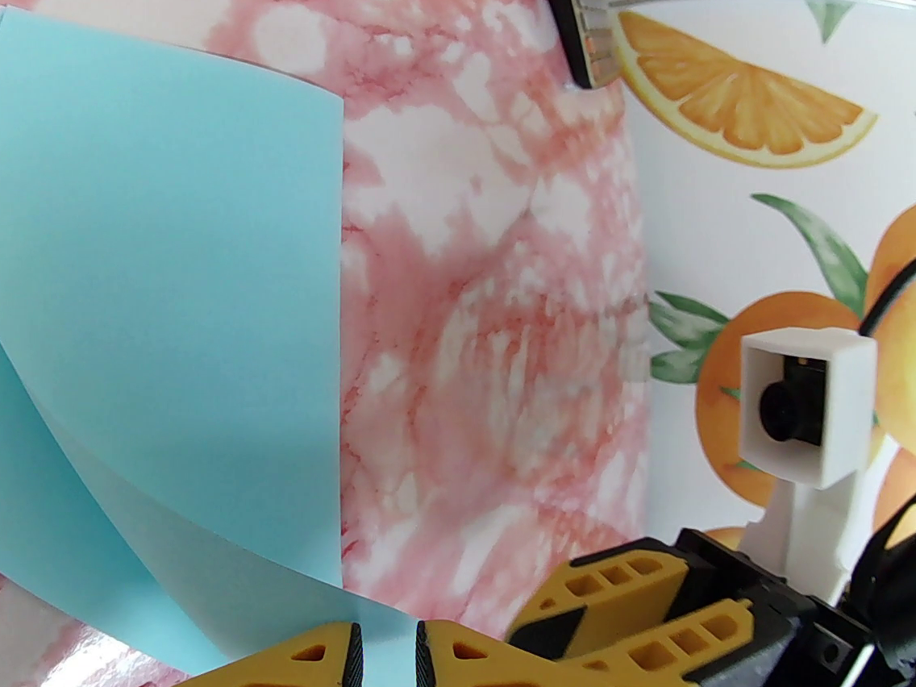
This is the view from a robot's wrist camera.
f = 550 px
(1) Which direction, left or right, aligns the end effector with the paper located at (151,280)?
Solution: Left.
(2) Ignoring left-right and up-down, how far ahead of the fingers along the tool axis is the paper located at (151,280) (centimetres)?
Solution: 4 cm.
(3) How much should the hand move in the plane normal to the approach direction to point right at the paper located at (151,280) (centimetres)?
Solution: 4 cm left and 5 cm up.
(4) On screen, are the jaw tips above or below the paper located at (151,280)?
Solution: Below.
